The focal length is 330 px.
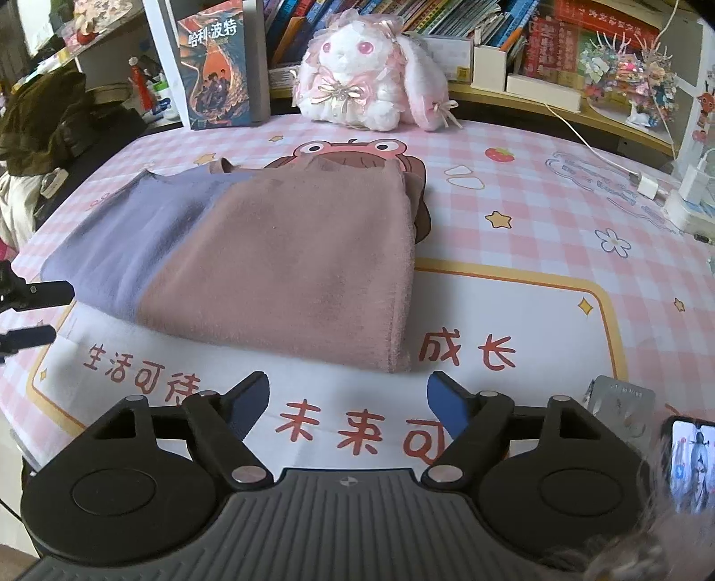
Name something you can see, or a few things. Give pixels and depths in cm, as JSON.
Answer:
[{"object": "plush rabbit", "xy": [371, 67], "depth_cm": 34.4}, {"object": "book", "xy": [217, 67], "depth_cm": 42.3}, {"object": "folded garment", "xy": [250, 250], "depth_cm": 24.5}, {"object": "table cover", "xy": [514, 188], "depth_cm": 30.3}]

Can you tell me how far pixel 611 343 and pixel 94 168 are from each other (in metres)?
0.864

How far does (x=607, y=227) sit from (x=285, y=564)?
14.40 inches

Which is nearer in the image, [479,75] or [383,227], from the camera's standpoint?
[383,227]

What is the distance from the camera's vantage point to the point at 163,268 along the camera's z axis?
0.828 ft

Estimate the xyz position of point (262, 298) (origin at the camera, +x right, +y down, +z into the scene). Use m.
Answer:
(-0.056, 0.000, 0.217)

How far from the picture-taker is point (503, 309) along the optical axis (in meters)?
0.214

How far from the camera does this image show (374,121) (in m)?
0.388

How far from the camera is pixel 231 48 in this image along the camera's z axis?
391 mm

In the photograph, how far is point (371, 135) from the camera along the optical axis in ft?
1.320

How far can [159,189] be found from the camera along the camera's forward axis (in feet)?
1.134

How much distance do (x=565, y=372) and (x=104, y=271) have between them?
394 mm

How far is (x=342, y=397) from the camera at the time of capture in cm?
18.9

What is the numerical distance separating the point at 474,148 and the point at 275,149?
0.845 feet

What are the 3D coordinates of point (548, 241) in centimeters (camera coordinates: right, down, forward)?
(17.7, -5.0, 25.1)

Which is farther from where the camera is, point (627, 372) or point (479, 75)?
point (479, 75)

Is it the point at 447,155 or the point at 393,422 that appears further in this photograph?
the point at 447,155

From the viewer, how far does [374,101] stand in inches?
14.72
